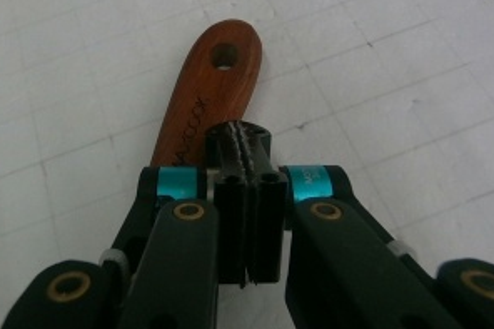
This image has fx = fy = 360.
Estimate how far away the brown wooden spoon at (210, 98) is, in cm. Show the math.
Real size ≈ 2.0 cm
Opposite edges: (175, 85), (244, 111)
Size in the image = sqrt((244 - 175)^2 + (111 - 85)^2) = 74 px
Depth = focal length * real size / size in the image = 360 * 2.0 / 74 = 9.7 cm
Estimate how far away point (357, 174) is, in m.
0.109
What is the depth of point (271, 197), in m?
0.073
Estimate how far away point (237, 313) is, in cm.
9.8
